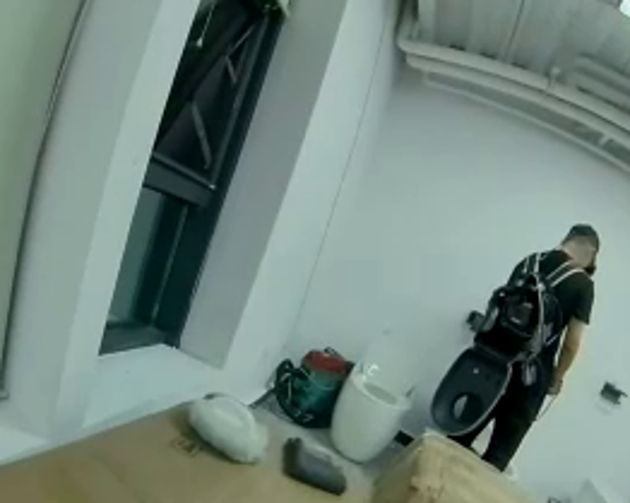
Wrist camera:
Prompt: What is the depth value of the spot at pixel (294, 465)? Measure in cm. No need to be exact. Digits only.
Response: 68

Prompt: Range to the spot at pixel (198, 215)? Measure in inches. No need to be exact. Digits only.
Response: 57

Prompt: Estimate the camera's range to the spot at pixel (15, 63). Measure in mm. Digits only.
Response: 508

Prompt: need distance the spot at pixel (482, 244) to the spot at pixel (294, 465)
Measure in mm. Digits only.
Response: 2448

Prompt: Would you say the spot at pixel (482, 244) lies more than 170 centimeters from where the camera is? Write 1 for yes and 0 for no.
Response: 1

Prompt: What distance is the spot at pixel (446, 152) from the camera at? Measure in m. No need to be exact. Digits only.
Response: 2.83

